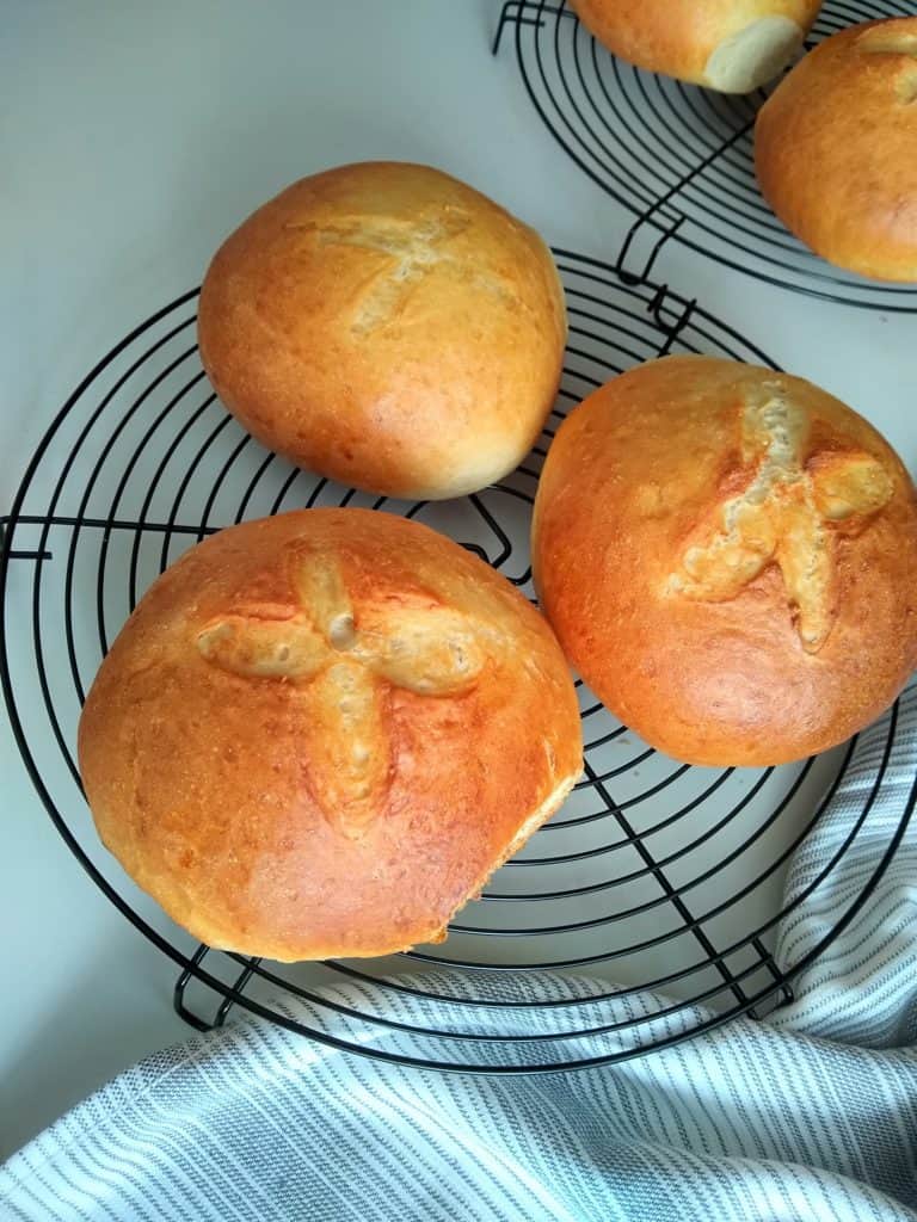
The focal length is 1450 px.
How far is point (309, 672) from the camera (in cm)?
42.0
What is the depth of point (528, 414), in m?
0.517
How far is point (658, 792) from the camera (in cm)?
52.1
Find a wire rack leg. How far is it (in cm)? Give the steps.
Position in the image: (222, 1005)
Edge pixels: (180, 1017), (259, 960)
Size in the image = sqrt((259 - 180)**2 + (1017 - 960)**2) = 97 px
Real size ~ 3.1 cm
Distance from the camera = focal length * real size / size in the image = 1450 * 3.1 / 97 = 46.3 cm
